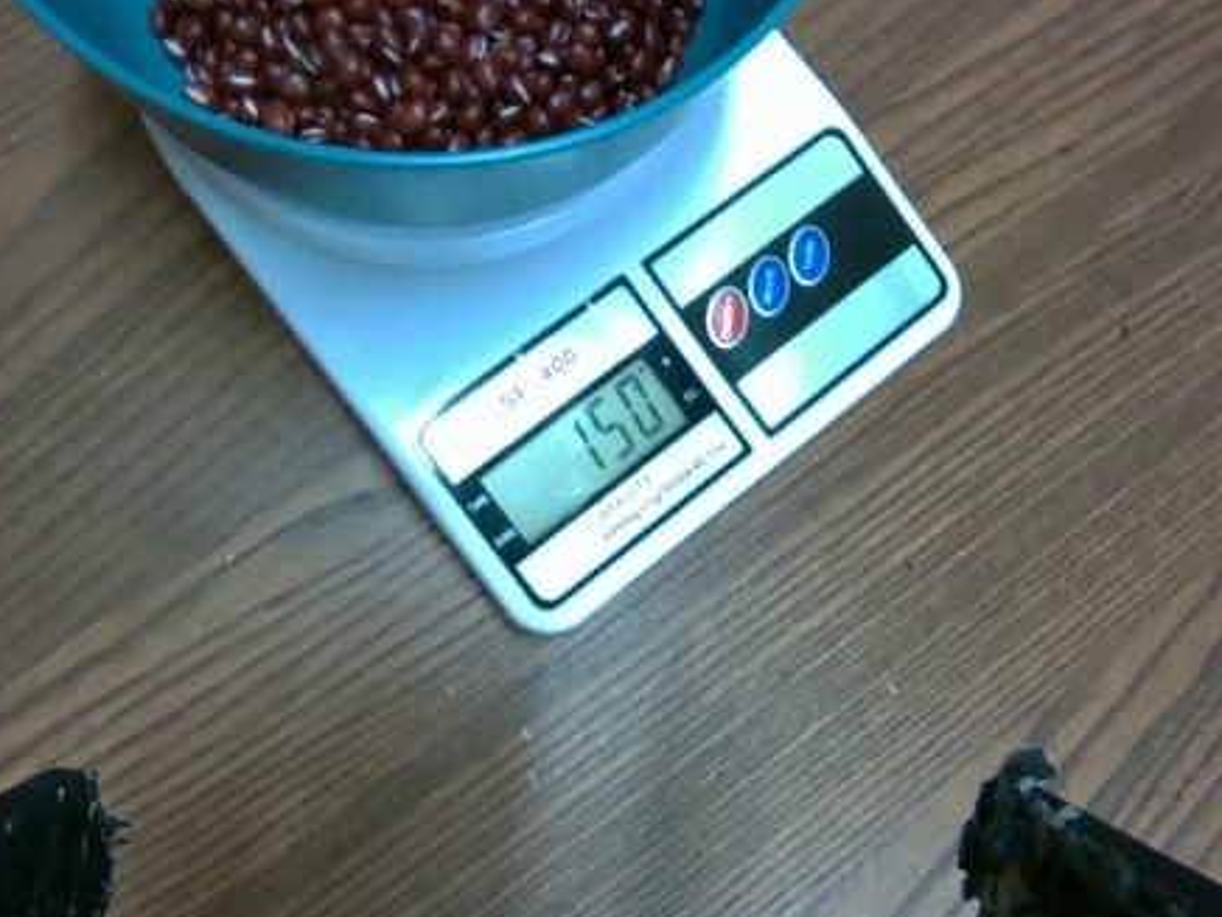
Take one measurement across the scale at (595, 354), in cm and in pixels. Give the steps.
Physical size ≈ 15.1 cm
Opposite edges: (340, 391), (792, 49)
Size in pixels = √((792 − 340)² + (391 − 49)²) = 567 px
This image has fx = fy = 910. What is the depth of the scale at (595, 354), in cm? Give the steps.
Depth = focal length × physical size / size in pixels = 910 × 15.1 / 567 = 24.2 cm
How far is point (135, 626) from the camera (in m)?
0.225
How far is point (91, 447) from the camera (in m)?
0.231
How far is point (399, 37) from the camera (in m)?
0.200
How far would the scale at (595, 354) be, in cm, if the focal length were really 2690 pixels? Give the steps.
Depth = focal length × physical size / size in pixels = 2690 × 15.1 / 567 = 71.6 cm
